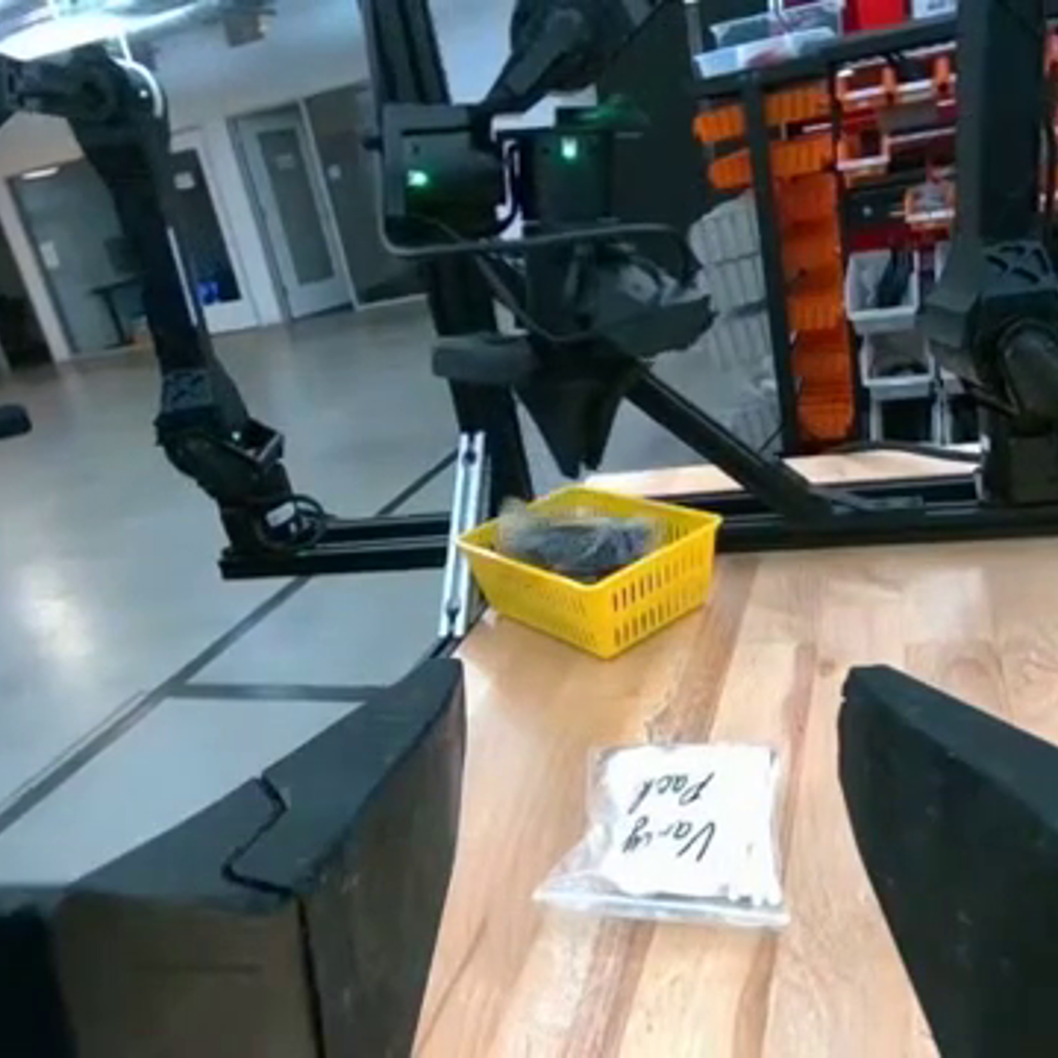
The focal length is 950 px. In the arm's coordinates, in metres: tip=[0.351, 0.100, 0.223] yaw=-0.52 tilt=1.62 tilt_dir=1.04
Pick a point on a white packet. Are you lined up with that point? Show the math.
White packet: pixel (671, 862)
Where the gripper would land if it went straight down: below the image
Gap right in the image ≈ -0.003 m
Gap up in the image ≈ 0.236 m
Image right, in the arm's axes = (cos(yaw), sin(yaw)) = (cos(-0.52), sin(-0.52)) = (0.868, -0.497)
Image up, in the arm's axes = (-sin(yaw), cos(yaw)) = (0.497, 0.868)
Move = gap right × image right + gap up × image up = -0.003 × (0.868, -0.497) + 0.236 × (0.497, 0.868) = (0.115, 0.206) m
Target = tip + move = (0.351, 0.100) + (0.115, 0.206) = (0.466, 0.306) m
Distance to move = √(0.115² + 0.206²) = 0.236 m
Lined up (within 0.02 m)? 0.236 ≥ 0.02, so no
